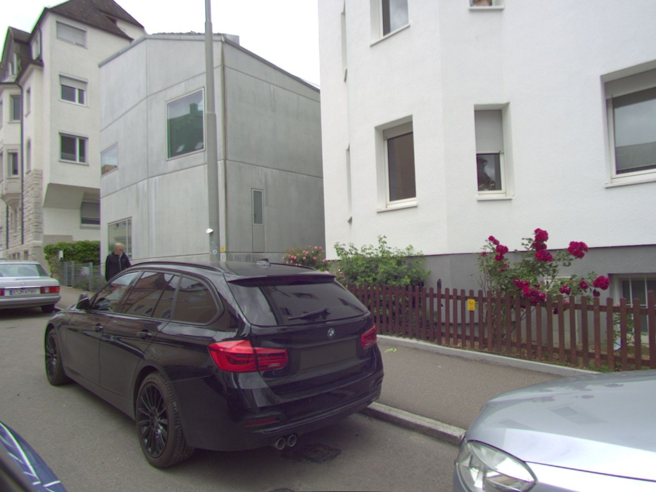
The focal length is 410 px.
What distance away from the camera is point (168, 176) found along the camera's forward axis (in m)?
14.7

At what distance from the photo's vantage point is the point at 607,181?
572 centimetres

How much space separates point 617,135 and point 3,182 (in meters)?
30.9

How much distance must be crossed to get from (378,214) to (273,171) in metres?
7.74

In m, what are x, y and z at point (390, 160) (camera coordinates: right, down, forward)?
(1.22, -1.61, 7.91)

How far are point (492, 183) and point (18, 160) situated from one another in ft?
93.2

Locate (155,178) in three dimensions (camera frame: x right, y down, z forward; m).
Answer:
(-6.28, -2.40, 15.18)

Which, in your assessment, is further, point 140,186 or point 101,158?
point 101,158

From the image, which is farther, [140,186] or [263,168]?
[140,186]

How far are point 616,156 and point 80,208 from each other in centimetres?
2646

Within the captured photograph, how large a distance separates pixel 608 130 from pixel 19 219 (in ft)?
99.5

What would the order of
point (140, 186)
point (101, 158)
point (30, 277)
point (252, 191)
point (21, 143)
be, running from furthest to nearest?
point (21, 143) > point (101, 158) > point (140, 186) > point (252, 191) > point (30, 277)

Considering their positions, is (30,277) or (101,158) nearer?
(30,277)

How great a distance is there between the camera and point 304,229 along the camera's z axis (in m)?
15.5

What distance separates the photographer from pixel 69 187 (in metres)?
23.1

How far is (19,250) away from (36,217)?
12.6ft

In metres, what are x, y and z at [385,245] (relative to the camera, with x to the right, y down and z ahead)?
(1.07, -0.01, 7.57)

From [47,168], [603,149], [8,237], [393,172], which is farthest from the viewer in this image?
[8,237]

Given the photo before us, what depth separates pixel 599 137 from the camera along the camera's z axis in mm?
5768

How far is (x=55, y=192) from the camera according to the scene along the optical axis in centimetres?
2284

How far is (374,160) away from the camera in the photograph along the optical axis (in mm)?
7754

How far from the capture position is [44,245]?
2300cm

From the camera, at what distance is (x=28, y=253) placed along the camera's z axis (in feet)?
80.1
